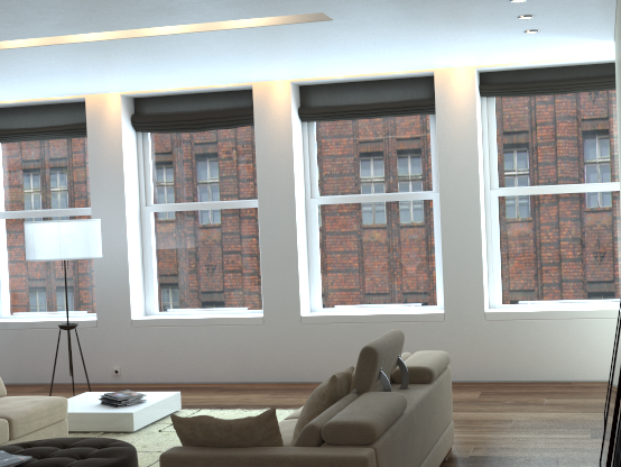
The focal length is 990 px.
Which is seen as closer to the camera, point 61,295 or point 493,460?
point 493,460

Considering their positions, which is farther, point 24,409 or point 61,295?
point 61,295

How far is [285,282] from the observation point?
32.8 feet

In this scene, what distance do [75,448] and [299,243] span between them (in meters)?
4.41

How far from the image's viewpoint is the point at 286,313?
394 inches

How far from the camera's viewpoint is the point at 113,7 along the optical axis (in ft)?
20.4

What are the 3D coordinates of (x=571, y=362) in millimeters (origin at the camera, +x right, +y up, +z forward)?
(2452, -1209, 9205)

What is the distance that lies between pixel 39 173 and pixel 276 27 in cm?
500

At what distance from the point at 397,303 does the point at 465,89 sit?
7.37ft

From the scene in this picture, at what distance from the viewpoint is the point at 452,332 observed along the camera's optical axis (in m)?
9.52

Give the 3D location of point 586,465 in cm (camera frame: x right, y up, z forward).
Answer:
(176, -148, 623)

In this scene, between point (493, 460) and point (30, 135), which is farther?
point (30, 135)

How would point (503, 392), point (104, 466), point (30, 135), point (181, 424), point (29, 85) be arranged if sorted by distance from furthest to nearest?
point (30, 135), point (29, 85), point (503, 392), point (104, 466), point (181, 424)

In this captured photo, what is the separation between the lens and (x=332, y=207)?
10.2 metres

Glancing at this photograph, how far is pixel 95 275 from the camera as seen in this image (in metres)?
10.6

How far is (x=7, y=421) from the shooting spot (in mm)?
6949

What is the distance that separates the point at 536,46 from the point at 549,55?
0.56 metres

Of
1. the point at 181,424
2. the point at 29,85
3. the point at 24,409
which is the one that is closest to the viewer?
the point at 181,424

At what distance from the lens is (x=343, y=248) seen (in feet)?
33.3

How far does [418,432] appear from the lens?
5585 millimetres

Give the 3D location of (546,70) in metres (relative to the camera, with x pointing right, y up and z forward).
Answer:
(2.28, 1.57, 9.47)

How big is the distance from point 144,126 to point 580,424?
561cm

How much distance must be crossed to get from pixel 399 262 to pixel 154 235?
8.81ft
